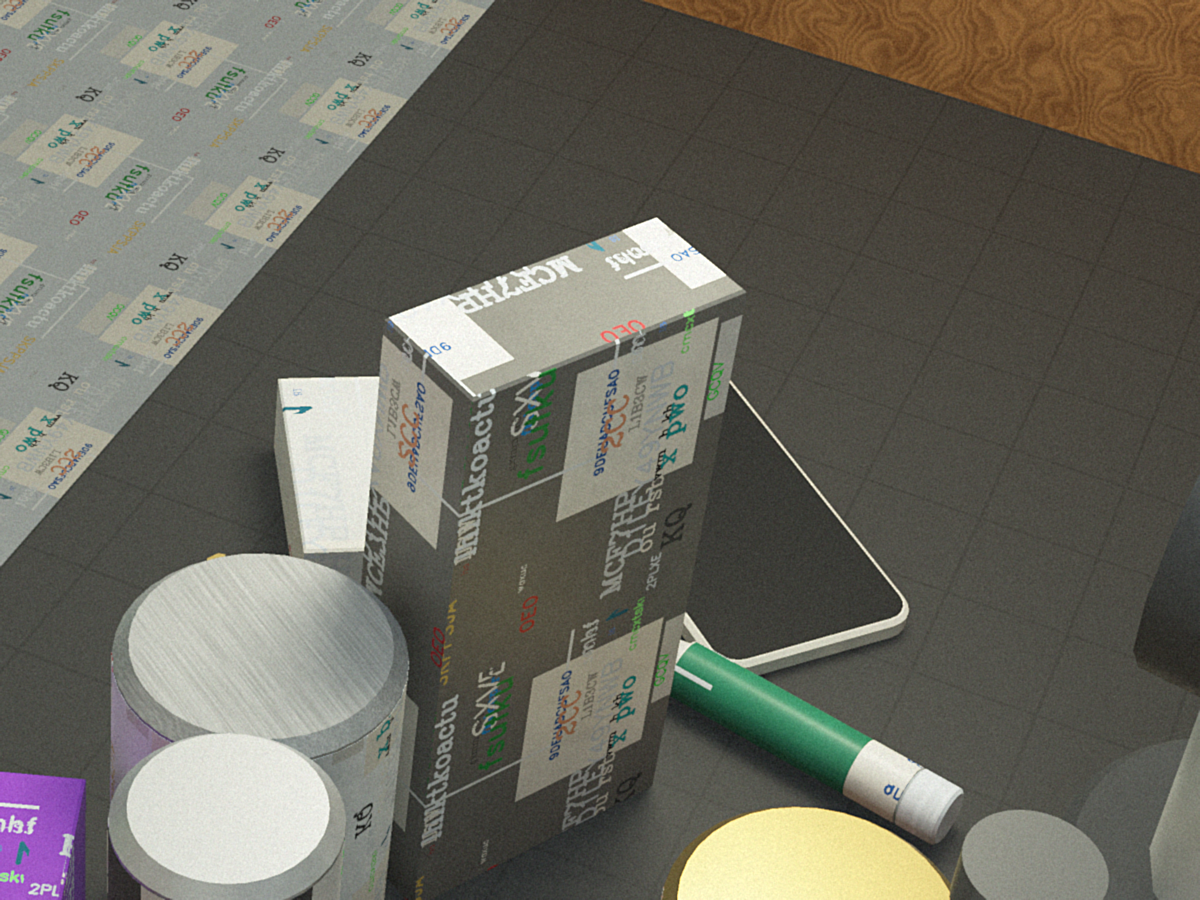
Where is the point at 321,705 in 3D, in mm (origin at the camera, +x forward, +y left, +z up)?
(693, 68, -63)

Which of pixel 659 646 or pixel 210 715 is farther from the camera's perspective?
pixel 659 646

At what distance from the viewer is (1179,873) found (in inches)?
30.16

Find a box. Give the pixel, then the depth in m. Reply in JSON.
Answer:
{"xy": [542, 537], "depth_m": 0.723}

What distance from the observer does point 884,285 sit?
1.043 metres

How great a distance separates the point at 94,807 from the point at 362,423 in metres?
0.161

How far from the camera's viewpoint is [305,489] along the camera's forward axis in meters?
0.873

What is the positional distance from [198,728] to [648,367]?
0.143 m

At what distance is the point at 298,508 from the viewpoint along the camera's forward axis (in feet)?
2.843

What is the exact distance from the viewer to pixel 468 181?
1.062 m

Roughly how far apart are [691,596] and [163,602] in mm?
224

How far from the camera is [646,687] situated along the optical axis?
0.800m

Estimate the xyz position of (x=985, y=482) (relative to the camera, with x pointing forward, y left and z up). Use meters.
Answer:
(0.963, -0.131, -0.011)

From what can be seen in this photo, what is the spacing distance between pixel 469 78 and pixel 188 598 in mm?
443

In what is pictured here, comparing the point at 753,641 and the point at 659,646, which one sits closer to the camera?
the point at 659,646

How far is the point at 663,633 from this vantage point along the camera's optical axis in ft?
2.588

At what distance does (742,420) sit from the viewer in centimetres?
95.9

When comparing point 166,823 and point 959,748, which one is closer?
point 166,823
